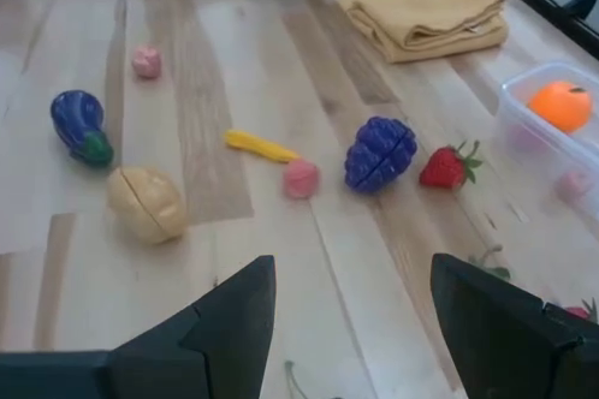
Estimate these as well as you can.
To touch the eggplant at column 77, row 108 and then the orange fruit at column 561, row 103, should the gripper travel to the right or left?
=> right
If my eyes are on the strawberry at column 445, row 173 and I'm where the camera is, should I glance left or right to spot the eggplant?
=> left
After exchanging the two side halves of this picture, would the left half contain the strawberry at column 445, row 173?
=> yes
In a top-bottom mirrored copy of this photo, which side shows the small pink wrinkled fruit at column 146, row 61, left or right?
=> left
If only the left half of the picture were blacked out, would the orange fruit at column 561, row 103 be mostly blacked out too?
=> no
